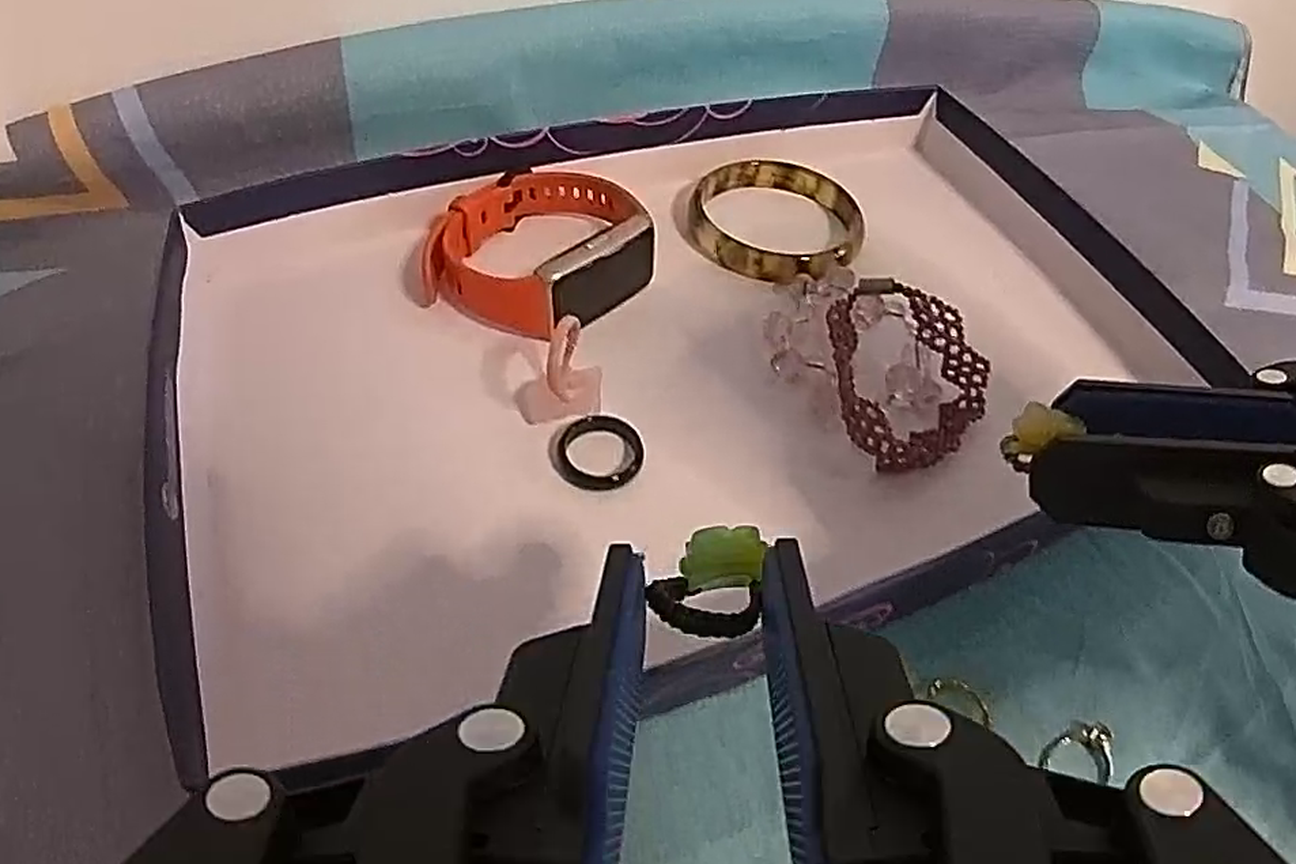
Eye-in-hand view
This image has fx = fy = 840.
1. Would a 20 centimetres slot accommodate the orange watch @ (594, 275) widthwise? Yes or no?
Yes
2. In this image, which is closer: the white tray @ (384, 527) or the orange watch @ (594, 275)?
white tray
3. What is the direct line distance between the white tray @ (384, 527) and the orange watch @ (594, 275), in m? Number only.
0.092
